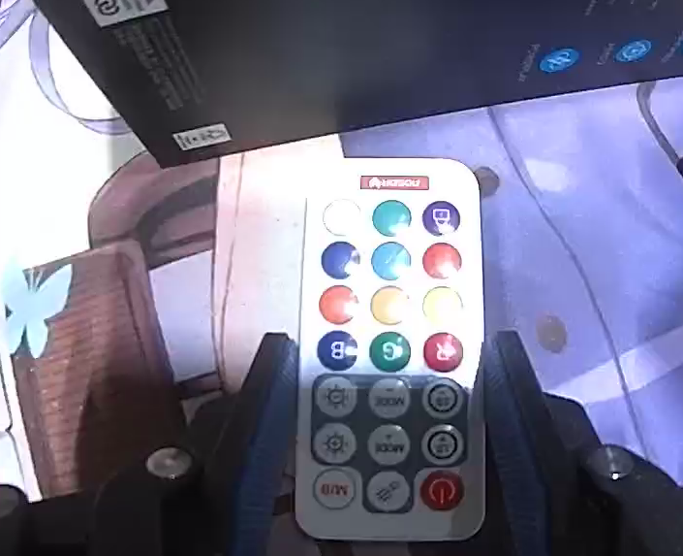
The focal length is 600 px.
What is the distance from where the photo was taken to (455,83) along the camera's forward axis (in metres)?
0.132

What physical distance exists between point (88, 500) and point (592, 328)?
0.112 meters

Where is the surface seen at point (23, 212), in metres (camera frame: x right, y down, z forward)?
(-0.088, -0.015, 0.147)

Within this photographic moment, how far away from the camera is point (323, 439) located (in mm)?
124

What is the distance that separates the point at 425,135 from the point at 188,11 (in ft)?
0.238

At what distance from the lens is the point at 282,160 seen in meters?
0.146

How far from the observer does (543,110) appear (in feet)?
0.476

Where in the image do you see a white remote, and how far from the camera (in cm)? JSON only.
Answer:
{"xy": [390, 286], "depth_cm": 12.9}

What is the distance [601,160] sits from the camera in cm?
14.1

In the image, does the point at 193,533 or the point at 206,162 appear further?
the point at 206,162

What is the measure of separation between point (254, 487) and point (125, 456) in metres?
0.059

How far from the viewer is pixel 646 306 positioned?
132mm

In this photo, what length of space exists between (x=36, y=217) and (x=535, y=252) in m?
0.130

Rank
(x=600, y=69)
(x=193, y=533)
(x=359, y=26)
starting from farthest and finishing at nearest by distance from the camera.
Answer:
(x=600, y=69), (x=359, y=26), (x=193, y=533)

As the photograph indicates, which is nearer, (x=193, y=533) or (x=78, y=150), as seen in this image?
(x=193, y=533)

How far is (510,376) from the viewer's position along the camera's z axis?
4.16 inches

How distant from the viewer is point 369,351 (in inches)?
5.00

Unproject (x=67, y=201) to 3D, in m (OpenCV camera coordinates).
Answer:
(-0.074, -0.018, 0.147)

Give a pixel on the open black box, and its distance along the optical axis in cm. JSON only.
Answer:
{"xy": [396, 34], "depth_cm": 11.0}
